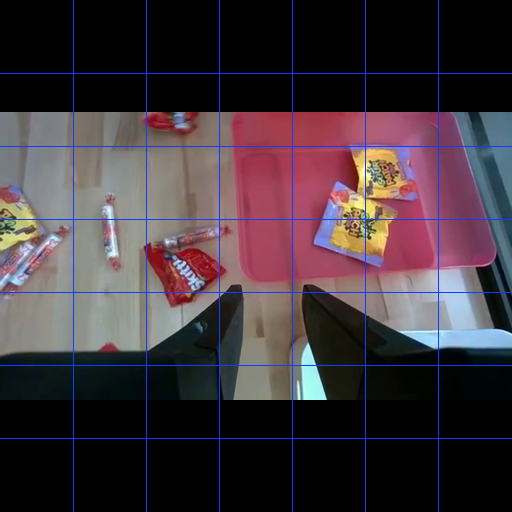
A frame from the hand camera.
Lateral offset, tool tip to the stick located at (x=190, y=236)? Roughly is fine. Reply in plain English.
Measured sideways from the fingers, the position of the stick located at (x=190, y=236) is 83mm to the left.
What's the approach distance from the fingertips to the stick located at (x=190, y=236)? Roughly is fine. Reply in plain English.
The approach depth from the fingertips to the stick located at (x=190, y=236) is about 186mm.
